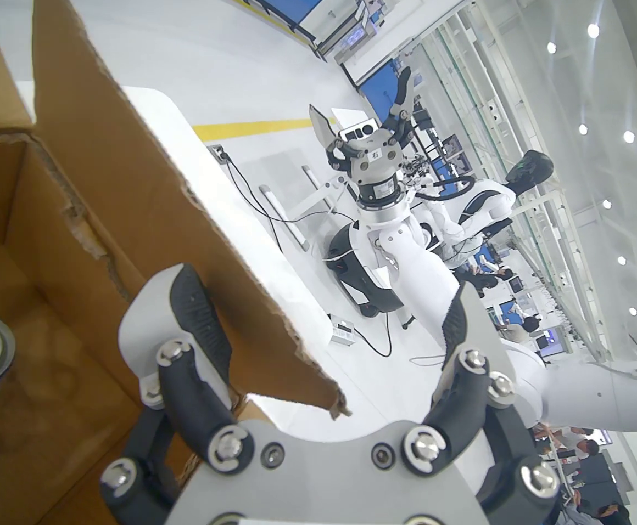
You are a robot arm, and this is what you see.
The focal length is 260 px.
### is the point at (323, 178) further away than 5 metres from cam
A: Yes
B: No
B

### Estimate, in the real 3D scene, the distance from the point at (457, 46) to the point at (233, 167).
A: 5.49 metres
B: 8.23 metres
A

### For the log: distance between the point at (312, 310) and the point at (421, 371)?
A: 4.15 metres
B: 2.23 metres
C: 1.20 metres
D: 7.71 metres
B

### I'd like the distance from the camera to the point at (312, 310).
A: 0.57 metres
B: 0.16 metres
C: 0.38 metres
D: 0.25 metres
A

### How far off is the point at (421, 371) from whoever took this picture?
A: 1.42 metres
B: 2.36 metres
B

